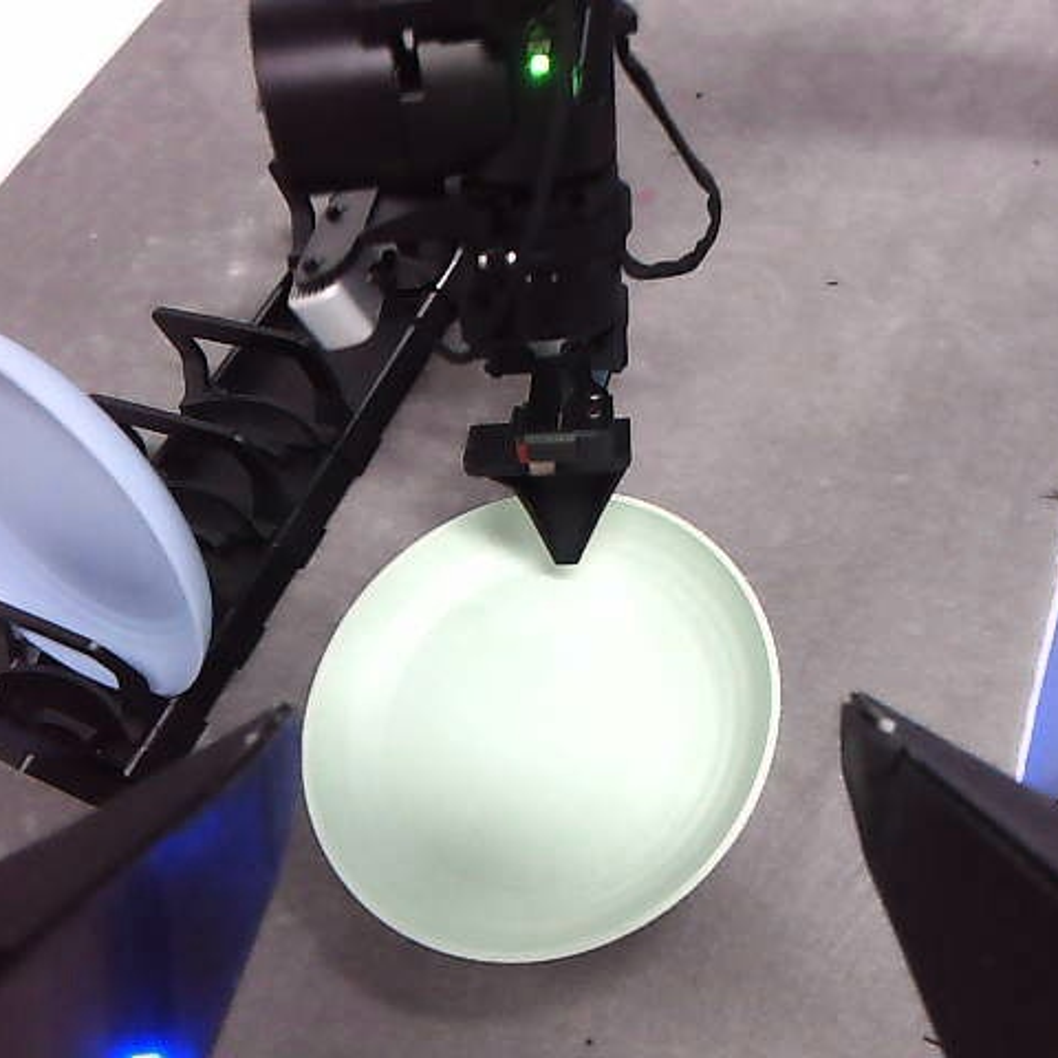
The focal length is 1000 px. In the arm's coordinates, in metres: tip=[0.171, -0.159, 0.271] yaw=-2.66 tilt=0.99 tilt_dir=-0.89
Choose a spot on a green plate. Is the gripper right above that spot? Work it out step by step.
Green plate: at (536, 752)
Where the gripper would land: (797, 1030)
Gap right in the picture ≈ -0.092 m
Gap up in the picture ≈ 0.108 m
Picture right, in the arm's axes = (cos(yaw), sin(yaw)) = (cos(-2.66), sin(-2.66)) = (-0.886, -0.463)
Picture up, in the arm's axes = (-sin(yaw), cos(yaw)) = (0.463, -0.886)
Move = gap right * picture right + gap up * picture up = -0.092 * (-0.886, -0.463) + 0.108 * (0.463, -0.886) = (0.132, -0.053) m
Goal = tip + move = (0.171, -0.159) + (0.132, -0.053) = (0.303, -0.212) m
Distance to move = sqrt(0.132^2 + (-0.053)^2) = 0.142 m
Lined up (within 0.02 m)? 0.142 >= 0.02, so no
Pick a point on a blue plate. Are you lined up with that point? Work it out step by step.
Blue plate: at (16, 488)
Where the gripper would land: (797, 1030)
Gap right in the picture ≈ -0.310 m
Gap up in the picture ≈ 0.223 m
Picture right, in the arm's axes = (cos(yaw), sin(yaw)) = (cos(-2.66), sin(-2.66)) = (-0.886, -0.463)
Picture up, in the arm's axes = (-sin(yaw), cos(yaw)) = (0.463, -0.886)
Move = gap right * picture right + gap up * picture up = -0.310 * (-0.886, -0.463) + 0.223 * (0.463, -0.886) = (0.378, -0.054) m
Goal = tip + move = (0.171, -0.159) + (0.378, -0.054) = (0.549, -0.213) m
Distance to move = sqrt(0.378^2 + (-0.054)^2) = 0.382 m
Lined up (within 0.02 m)? 0.382 >= 0.02, so no
